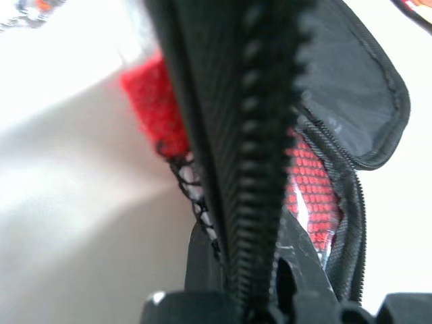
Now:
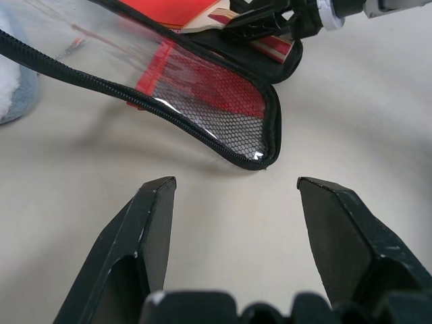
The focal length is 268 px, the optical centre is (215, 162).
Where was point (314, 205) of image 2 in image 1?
on the gripper
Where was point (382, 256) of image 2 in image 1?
on the gripper
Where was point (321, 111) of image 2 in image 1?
out of view
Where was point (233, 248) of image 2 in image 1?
out of view
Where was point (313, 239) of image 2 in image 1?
on the gripper
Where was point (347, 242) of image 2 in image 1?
on the gripper
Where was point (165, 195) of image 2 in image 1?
on the gripper
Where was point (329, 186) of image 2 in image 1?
on the gripper
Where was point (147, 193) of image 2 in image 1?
on the gripper
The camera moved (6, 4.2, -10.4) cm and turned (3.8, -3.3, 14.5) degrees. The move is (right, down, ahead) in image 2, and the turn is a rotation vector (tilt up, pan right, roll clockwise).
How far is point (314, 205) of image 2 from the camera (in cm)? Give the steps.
In image 1: it moves with the camera, so can't triangulate
Estimated depth ≈ 8.9 cm
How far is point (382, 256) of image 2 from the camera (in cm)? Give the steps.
In image 1: it moves with the camera, so can't triangulate
Estimated depth ≈ 5.8 cm
